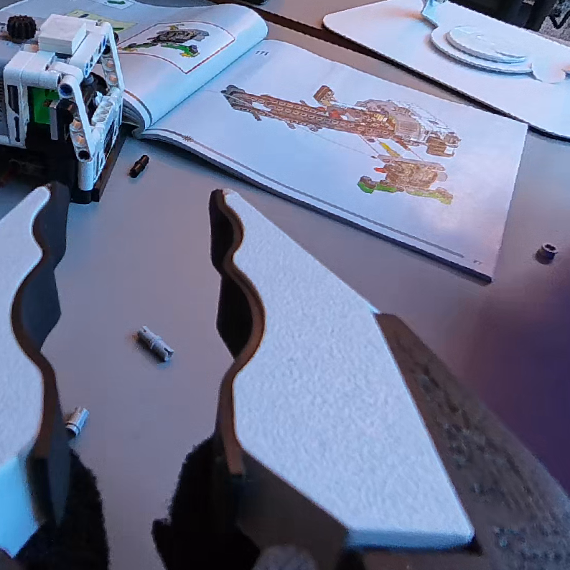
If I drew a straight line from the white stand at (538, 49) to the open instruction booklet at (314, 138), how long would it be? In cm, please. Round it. Between the white stand at (538, 49) and the open instruction booklet at (314, 138), the distance is 27 centimetres.
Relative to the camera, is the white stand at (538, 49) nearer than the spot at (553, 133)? No
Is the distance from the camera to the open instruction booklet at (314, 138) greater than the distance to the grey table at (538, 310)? Yes
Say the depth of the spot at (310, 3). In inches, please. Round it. Seen from the camera, the spot at (310, 3) lies at a depth of 21 inches.
